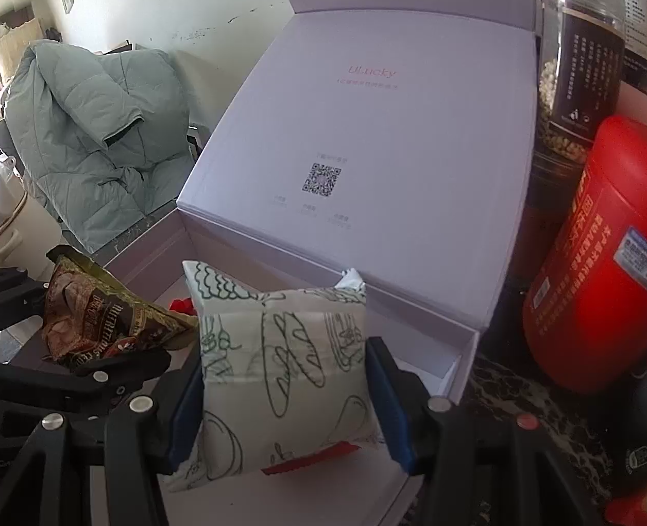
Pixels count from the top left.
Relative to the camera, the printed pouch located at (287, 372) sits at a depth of 9 cm.
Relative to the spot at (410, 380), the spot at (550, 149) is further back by 6 cm.
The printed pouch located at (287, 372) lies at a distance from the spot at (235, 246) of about 14 cm.
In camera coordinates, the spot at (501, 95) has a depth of 15 cm.
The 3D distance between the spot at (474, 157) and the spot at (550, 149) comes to 6 cm.
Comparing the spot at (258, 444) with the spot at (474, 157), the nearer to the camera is the spot at (258, 444).
